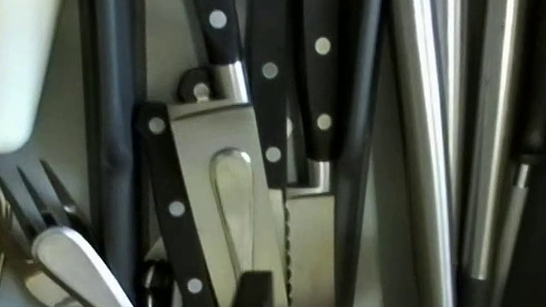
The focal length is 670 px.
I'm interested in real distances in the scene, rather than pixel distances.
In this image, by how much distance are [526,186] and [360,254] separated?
9.3cm

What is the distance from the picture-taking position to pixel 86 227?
32.5 centimetres

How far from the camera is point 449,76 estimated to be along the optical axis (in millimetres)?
300

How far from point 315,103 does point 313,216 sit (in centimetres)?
5.7

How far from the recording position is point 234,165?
0.307 meters

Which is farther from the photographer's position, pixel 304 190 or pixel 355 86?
pixel 304 190

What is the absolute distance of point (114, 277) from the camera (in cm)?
32.5

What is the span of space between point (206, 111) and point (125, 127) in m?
0.035

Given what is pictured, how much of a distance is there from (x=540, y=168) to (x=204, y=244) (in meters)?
0.172

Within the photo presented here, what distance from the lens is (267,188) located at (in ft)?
1.031

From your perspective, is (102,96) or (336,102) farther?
(336,102)

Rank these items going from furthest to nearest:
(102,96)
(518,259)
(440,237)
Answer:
(518,259) → (440,237) → (102,96)

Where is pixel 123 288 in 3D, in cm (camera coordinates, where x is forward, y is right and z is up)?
(32.7, -7.2, -6.6)

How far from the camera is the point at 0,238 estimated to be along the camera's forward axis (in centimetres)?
31.6

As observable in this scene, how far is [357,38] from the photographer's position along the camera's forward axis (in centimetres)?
29.0

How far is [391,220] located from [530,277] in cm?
8.1

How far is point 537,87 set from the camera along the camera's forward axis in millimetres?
311

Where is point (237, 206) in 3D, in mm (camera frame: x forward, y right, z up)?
(312, -16, -25)

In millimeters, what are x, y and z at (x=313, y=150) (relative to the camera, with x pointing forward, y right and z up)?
(310, 19, 1)

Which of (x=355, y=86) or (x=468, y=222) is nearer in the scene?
(x=355, y=86)

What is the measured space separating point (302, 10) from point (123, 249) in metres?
0.139

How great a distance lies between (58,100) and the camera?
308 millimetres

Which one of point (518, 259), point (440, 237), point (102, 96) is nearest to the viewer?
point (102, 96)
